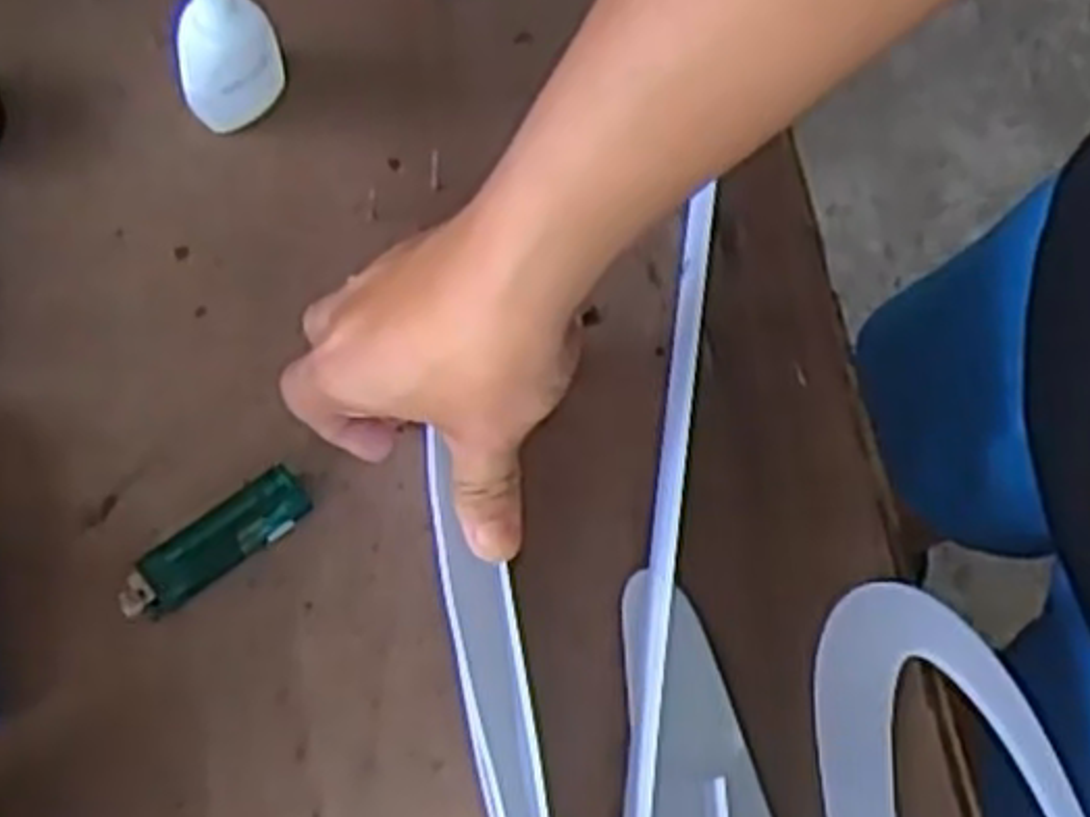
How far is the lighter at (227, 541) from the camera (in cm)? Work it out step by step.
Edges: (121, 608), (304, 482)
Real size ≈ 8.7 cm
Size in the image = sqrt((304 - 121)^2 + (608 - 482)^2) = 222 px
Focal length ≈ 1420 px
Distance from the camera = focal length * real size / size in the image = 1420 * 8.7 / 222 = 55.6 cm
